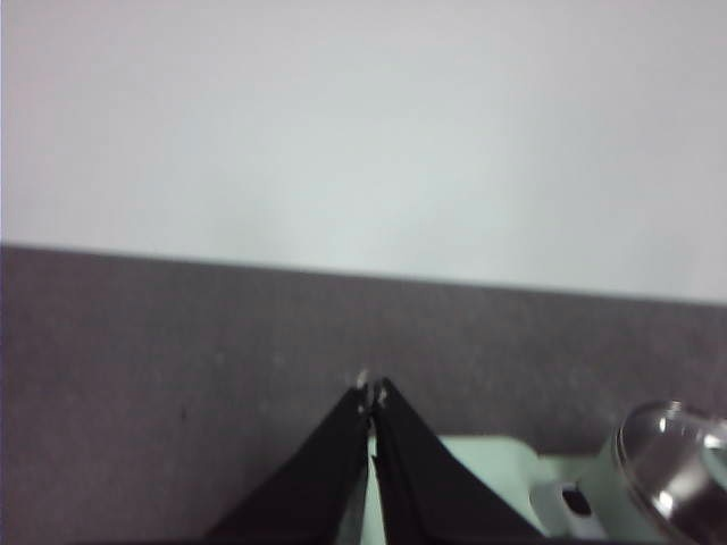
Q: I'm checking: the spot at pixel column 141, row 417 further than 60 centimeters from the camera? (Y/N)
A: N
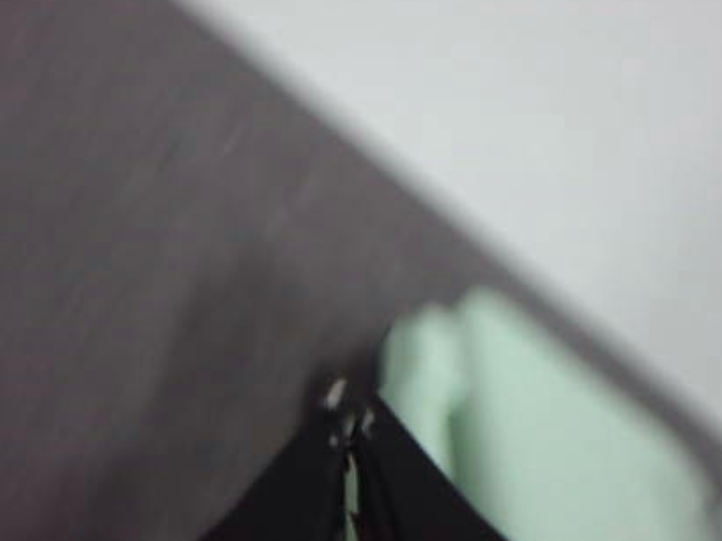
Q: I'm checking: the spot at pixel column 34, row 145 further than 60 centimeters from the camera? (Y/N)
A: N
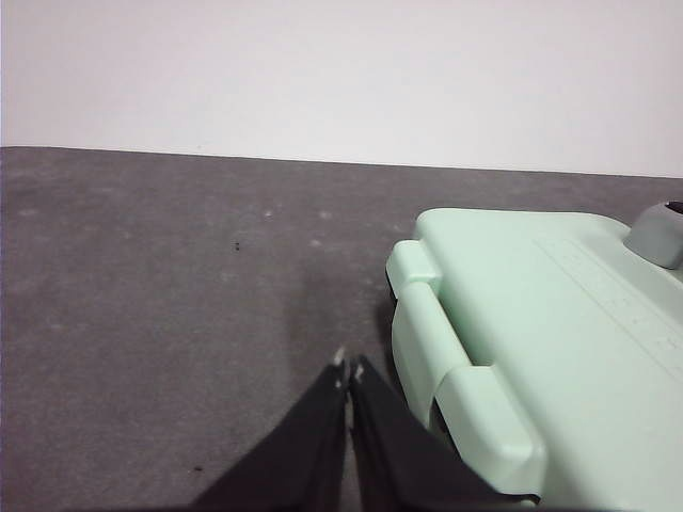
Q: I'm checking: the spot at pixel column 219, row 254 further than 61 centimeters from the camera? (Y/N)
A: N
